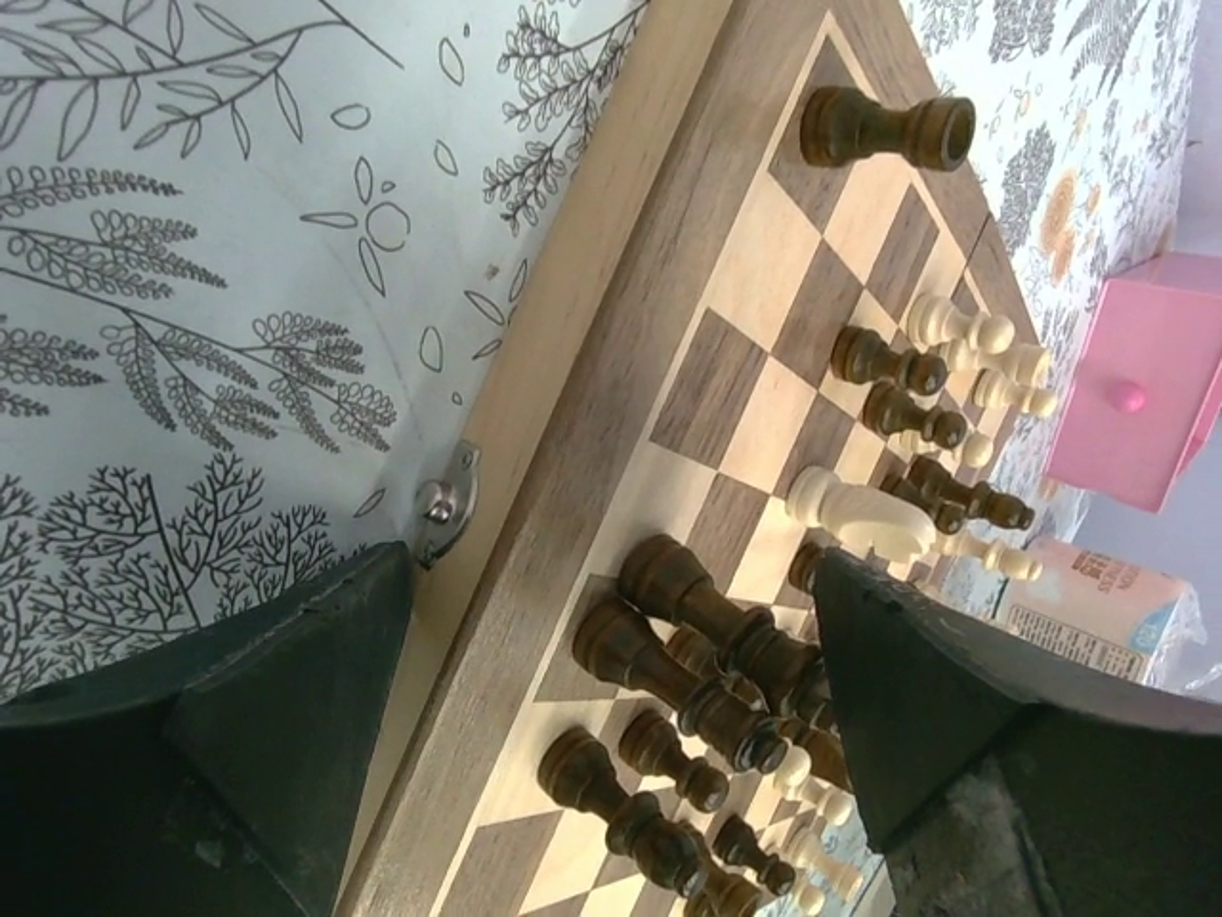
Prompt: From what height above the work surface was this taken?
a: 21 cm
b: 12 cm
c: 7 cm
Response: b

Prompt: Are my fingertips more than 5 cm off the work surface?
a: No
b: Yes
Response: a

